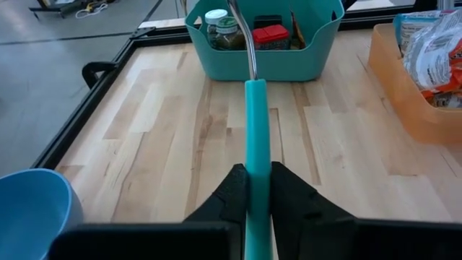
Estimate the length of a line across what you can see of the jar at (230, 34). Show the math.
Physical size: about 6.1 cm
Edges: (230, 16), (230, 50)
Apparent size = 50 - 16 = 34 px
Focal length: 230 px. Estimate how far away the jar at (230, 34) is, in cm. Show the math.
Distance from the camera = focal length * physical size / apparent size = 230 * 6.1 / 34 = 41.3 cm
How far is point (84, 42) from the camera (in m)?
3.094
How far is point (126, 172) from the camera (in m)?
0.346
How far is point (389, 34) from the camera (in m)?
0.430
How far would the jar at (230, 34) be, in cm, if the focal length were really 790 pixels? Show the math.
Distance from the camera = focal length * physical size / apparent size = 790 * 6.1 / 34 = 141.7 cm
